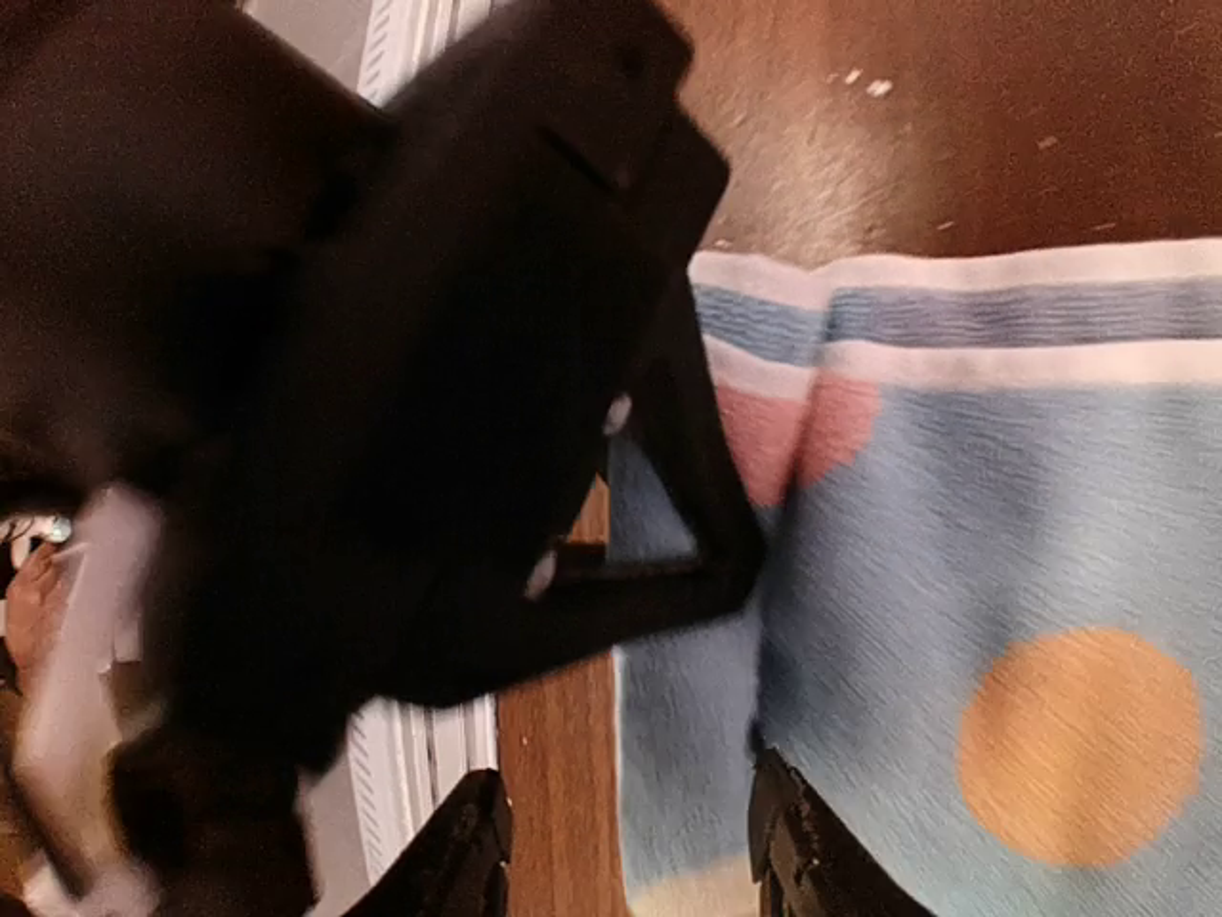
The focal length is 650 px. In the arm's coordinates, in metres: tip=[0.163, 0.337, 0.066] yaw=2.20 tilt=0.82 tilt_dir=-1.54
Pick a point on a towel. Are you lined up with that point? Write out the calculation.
Towel: at (974, 640)
Going straight down, the gripper lands at: (799, 696)
Offset right in the image ~ 0.039 m
Offset up in the image ~ 0.018 m
Image right, in the arm's axes = (cos(yaw), sin(yaw)) = (cos(2.20), sin(2.20)) = (-0.589, 0.808)
Image up, in the arm's axes = (-sin(yaw), cos(yaw)) = (-0.808, -0.589)
Move = offset right * image right + offset up * image up = 0.039 * (-0.589, 0.808) + 0.018 * (-0.808, -0.589) = (-0.038, 0.021) m
Target = tip + move = (0.163, 0.337) + (-0.038, 0.021) = (0.125, 0.358) m
Length of the move = sqrt((-0.038)**2 + 0.021**2) = 0.043 m
Lined up (within 0.02 m)? 0.043 >= 0.02, so no
